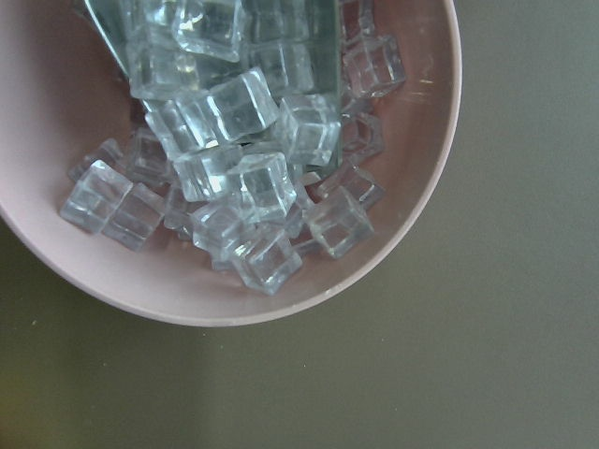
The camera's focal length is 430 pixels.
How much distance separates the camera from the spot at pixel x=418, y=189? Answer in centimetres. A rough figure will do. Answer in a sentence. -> The spot at pixel x=418, y=189 sits 19cm from the camera.
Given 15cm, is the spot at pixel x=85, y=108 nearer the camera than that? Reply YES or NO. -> NO
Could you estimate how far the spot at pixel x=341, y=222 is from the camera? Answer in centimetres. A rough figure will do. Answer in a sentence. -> From the lens, the spot at pixel x=341, y=222 is about 20cm away.
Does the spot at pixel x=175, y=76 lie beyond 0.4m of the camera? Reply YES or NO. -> NO
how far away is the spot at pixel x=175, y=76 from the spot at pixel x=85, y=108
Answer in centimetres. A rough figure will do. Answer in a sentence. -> The Euclidean distance from the spot at pixel x=85, y=108 to the spot at pixel x=175, y=76 measures 8cm.
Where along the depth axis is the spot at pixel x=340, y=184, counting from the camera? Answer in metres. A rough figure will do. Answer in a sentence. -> The estimated depth of the spot at pixel x=340, y=184 from the camera is 0.20m.
